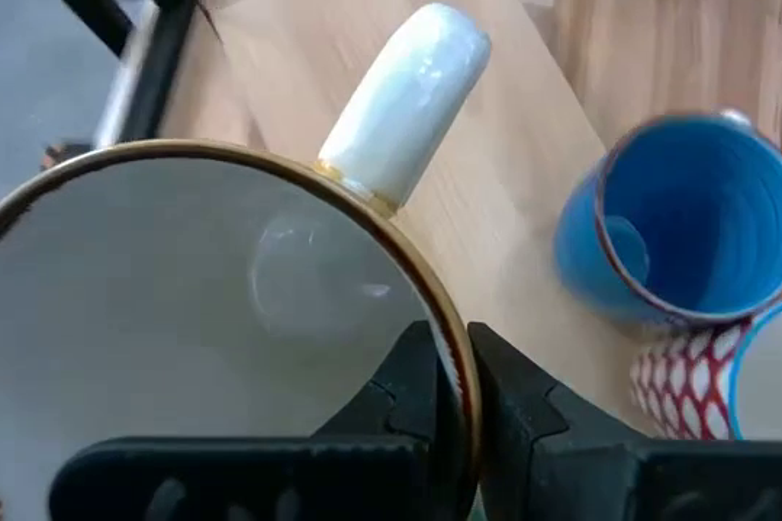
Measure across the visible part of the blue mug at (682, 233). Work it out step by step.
Physical size ≈ 8.7 cm
Endpoints: (676, 115), (687, 323)
Apparent size = √((687 - 676)² + (323 - 115)²) = 208 px
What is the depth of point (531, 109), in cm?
30.6
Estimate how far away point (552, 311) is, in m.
0.281
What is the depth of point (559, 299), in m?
0.282
